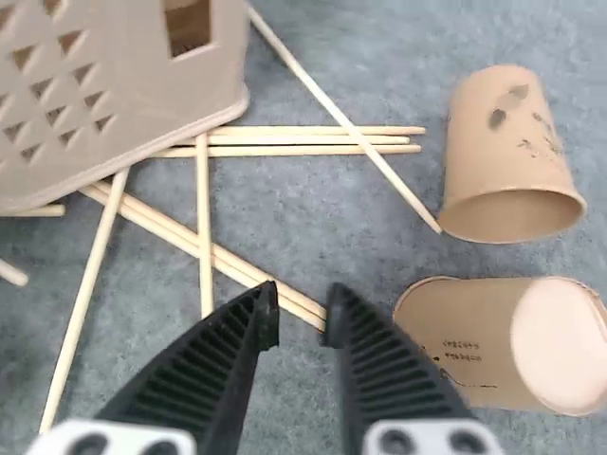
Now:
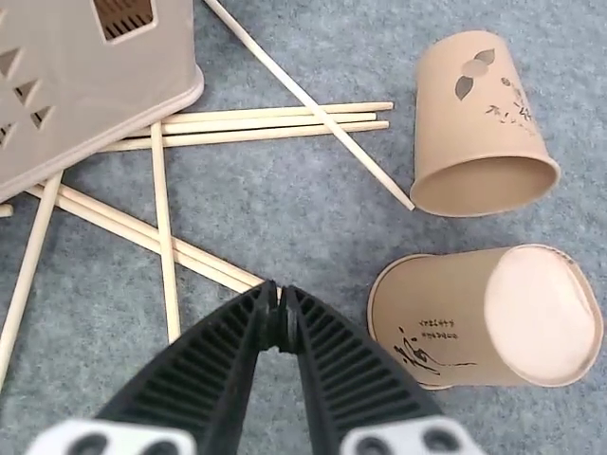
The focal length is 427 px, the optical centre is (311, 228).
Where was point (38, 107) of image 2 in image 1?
[102, 115]
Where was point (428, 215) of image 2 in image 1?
[453, 239]
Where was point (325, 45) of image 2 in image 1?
[363, 68]
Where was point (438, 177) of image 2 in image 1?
[465, 203]
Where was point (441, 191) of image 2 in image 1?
[467, 216]
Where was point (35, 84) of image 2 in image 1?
[103, 95]
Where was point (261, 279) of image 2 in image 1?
[290, 287]
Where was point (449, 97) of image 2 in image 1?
[481, 128]
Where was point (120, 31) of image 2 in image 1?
[182, 49]
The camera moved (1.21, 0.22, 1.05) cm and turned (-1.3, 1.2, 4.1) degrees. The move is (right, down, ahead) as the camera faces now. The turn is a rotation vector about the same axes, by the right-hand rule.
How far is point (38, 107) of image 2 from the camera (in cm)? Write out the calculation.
Same point in image 1: (102, 115)
Lens distortion: small
Corrected for the turn = (102, 115) rotated by (1.3, -1.2, -4.1) degrees = (81, 119)
Parallax in x = 81 − 38 = 43 px
Pixels from centre = 81 − 311 = -230 px
Depth = (focal length × move right − pixels from centre × move ahead) / parallax = (427 × 1.21 − (-230) × 1.05) / 43 = (516.67 − (-241.5)) / 43 = 758.17 / 43 = 17.6 cm
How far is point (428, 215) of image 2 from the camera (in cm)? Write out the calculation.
Same point in image 1: (453, 239)
Lens distortion: small
Corrected for the turn = (453, 239) rotated by (1.3, -1.2, -4.1) degrees = (443, 219)
Parallax in x = 443 − 428 = 15 px
Pixels from centre = 443 − 311 = 132 px
Depth = (focal length × move right − pixels from centre × move ahead) / parallax = (427 × 1.21 − 132 × 1.05) / 15 = (516.67 − 138.6) / 15 = 378.07 / 15 = 25.2 cm
